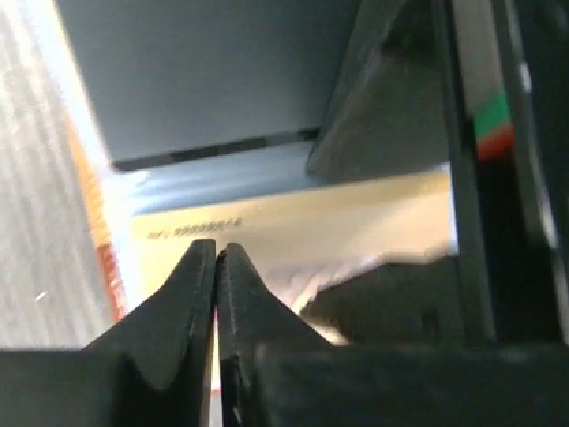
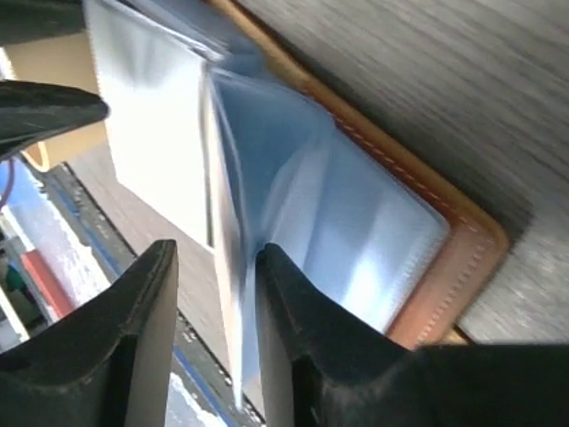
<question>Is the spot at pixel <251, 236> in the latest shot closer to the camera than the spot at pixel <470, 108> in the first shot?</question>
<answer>no</answer>
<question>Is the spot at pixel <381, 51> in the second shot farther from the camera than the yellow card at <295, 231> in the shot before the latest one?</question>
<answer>no</answer>
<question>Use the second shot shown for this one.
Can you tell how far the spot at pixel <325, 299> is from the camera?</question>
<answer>4.1 in</answer>
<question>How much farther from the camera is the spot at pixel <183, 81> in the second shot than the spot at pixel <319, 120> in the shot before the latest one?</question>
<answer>1.1 in</answer>
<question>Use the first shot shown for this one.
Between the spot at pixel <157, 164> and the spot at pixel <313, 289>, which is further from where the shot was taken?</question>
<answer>the spot at pixel <313, 289></answer>
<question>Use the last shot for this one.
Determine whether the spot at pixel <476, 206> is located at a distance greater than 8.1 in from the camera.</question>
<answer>no</answer>
